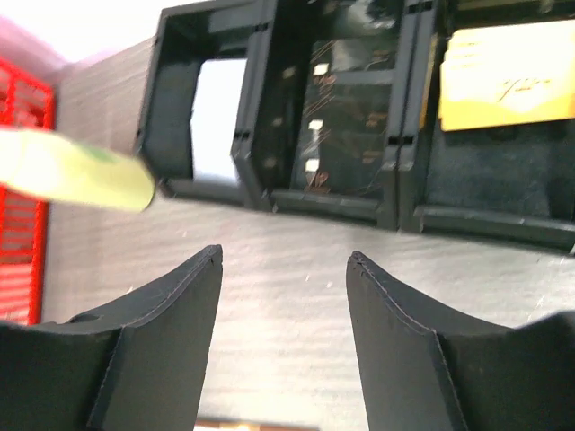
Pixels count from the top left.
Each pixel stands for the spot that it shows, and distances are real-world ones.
**How much is the distance from the spot at (x=430, y=380) to the spot at (x=297, y=278)?**
about 26.5 cm

**How much is the distance from the spot at (x=79, y=66) to the spot at (x=118, y=409)?**
about 58.7 cm

**How much is the distance from the spot at (x=150, y=356) to the spot at (x=347, y=24)?**
about 30.6 cm

**How far off is the spot at (x=118, y=409) from whoever took this picture?**
about 6.6 cm

**What distance separates the spot at (x=150, y=356) from the camera?**
about 7.5 cm

